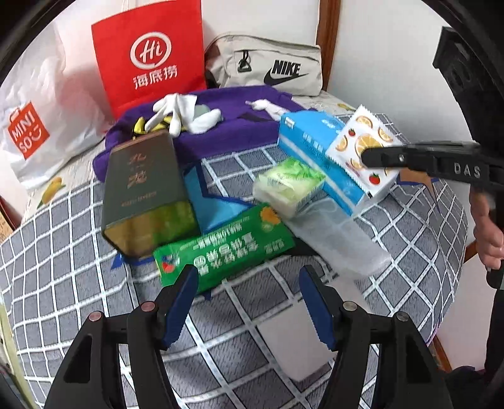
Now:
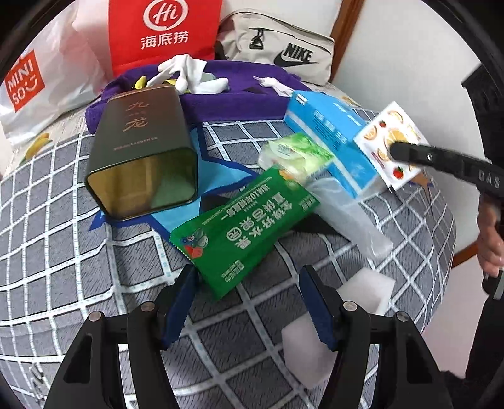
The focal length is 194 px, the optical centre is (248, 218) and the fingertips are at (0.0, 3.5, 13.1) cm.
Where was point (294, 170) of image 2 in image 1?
[285, 199]
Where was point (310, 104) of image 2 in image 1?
[298, 127]
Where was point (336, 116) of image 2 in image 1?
[324, 134]
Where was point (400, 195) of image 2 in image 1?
[401, 199]
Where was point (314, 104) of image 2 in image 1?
[302, 126]
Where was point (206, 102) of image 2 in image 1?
[202, 139]
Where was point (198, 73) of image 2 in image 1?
[191, 110]
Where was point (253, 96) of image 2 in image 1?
[244, 125]
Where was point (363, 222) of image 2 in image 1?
[360, 237]
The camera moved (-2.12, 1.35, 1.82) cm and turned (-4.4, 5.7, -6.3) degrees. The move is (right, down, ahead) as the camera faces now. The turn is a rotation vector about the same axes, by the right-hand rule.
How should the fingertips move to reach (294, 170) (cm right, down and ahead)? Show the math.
In image 1: (285, 199)
Lens distortion: small
Corrected for the turn = (285, 199) rotated by (4.4, -5.7, 6.3) degrees = (268, 187)
Disparity in x = 268 - 294 = -26 px
Pixels from centre = 268 - 248 = 20 px
Depth = (focal length · move right - pixels from centre · move ahead) / disparity = (194 · (-2.12) - 20 · 1.82) / (-26) = (-411.28 - 36.4) / (-26) = -447.68 / (-26) = 17.2 cm
Right of the camera ≈ 4.2 cm
Down from the camera ≈ -4.5 cm
From the fingertips = (right, down, depth) - fingertips = (4.2, -4.5, 17.2) - (0.0, 3.5, 13.1) = (4.2, -8.0, 4.1) cm
Between the fingers? no
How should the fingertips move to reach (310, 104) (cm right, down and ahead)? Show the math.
In image 1: (298, 127)
Lens distortion: too large to triangulate
Estimated depth ≈ 19.8 cm
Right of the camera ≈ 7.5 cm
Down from the camera ≈ -13.9 cm
From the fingertips = (right, down, depth) - fingertips = (7.5, -13.9, 19.8) - (0.0, 3.5, 13.1) = (7.5, -17.4, 6.7) cm
Between the fingers? no
